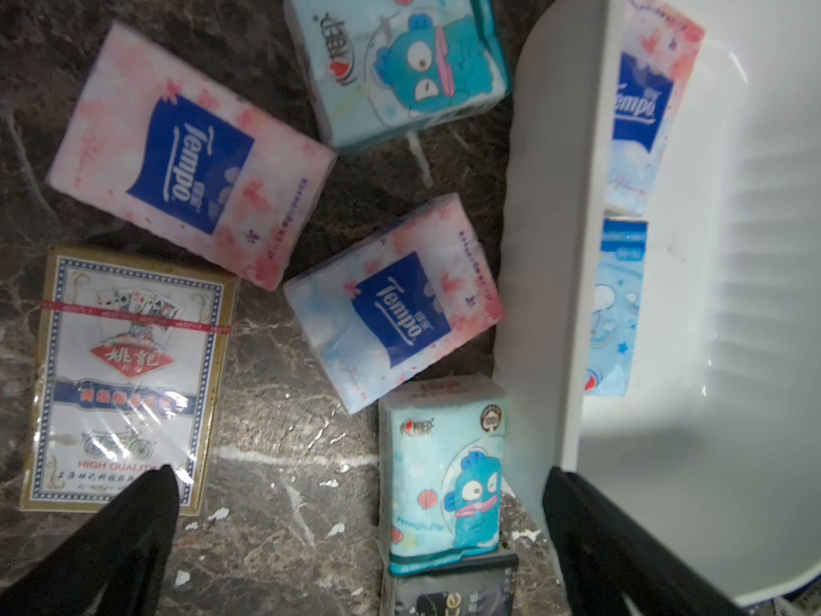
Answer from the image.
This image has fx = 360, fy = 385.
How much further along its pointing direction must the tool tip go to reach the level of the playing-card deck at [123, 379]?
about 3.7cm
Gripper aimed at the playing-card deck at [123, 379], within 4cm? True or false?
false
